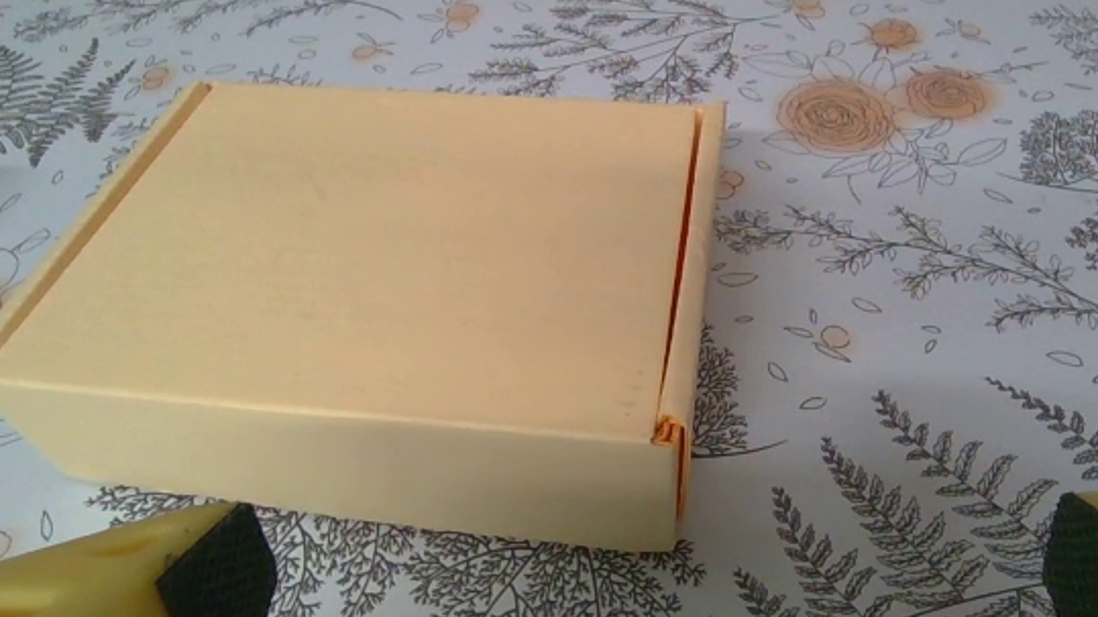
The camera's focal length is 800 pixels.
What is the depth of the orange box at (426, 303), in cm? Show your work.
Actual span ≈ 14.9 cm
Edge pixels: (44, 266), (699, 330)
Span in the image = √((699 - 44)² + (330 - 266)²) = 658 px
Depth = focal length · actual span / span in the image = 800 · 14.9 / 658 = 18.1 cm
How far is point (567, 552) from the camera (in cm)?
17.5
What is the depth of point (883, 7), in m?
0.319
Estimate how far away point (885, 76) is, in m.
0.288
